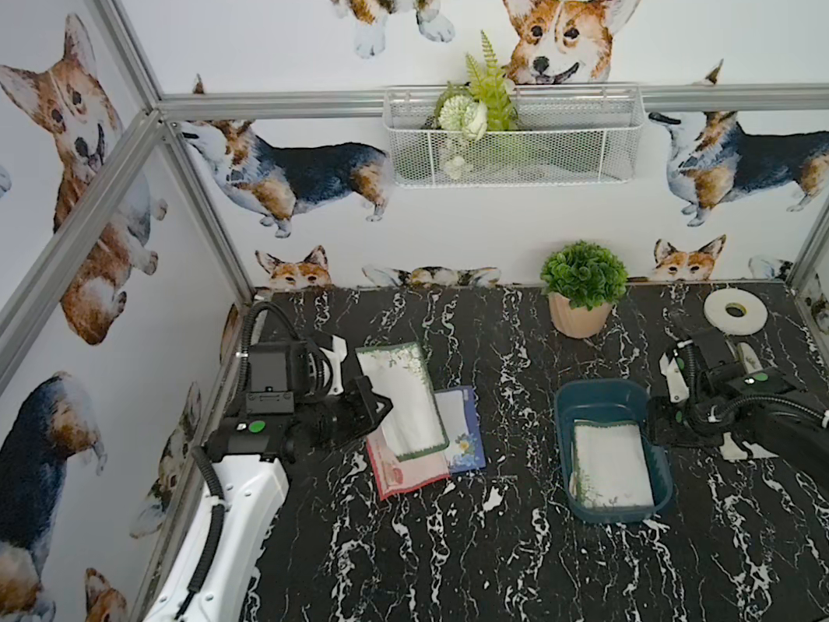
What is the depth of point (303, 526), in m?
0.914
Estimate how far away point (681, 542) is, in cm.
89.3
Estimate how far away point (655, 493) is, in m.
0.915
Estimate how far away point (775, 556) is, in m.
0.875
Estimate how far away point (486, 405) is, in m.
1.053
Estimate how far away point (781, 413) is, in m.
0.586
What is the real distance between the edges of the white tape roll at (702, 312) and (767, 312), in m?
0.133
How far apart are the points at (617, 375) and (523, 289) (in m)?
0.287
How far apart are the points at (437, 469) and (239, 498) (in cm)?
48.2
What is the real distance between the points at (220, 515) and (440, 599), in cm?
44.6
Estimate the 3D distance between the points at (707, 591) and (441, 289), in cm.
75.6
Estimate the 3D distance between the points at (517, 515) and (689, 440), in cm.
30.4
